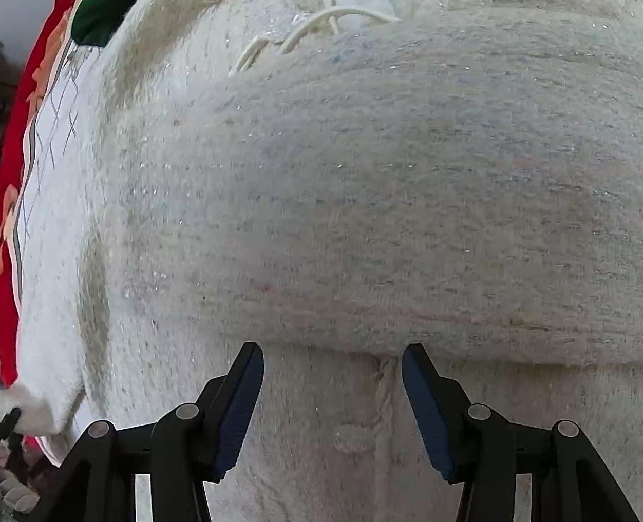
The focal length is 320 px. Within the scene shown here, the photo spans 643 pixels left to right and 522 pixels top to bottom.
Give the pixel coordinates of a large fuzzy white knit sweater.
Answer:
(386, 188)

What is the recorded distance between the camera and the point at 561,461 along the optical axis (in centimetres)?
4.3

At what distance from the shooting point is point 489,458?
49mm

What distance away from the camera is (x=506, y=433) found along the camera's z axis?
2.21 inches

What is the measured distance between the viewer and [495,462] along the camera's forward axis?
4.8cm

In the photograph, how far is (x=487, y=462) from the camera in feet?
0.159

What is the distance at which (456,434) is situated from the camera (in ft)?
0.197
